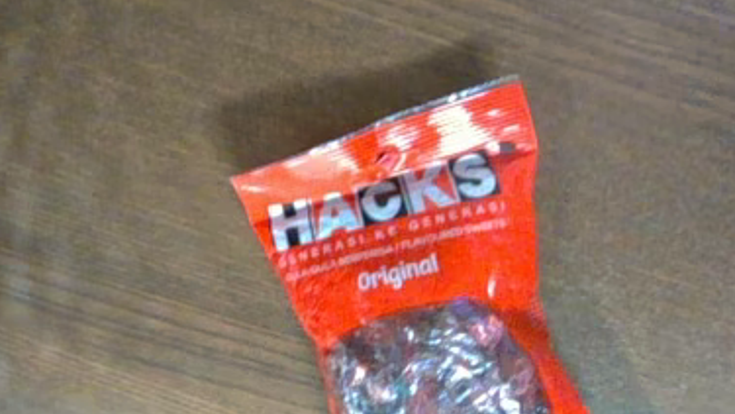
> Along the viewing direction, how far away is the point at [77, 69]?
26.4 cm
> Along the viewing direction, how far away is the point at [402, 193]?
25.0 cm
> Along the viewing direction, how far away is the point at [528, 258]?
25.3 cm
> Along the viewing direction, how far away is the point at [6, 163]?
26.5 cm
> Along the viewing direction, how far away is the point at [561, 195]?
27.4 cm
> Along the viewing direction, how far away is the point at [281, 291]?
27.2 cm
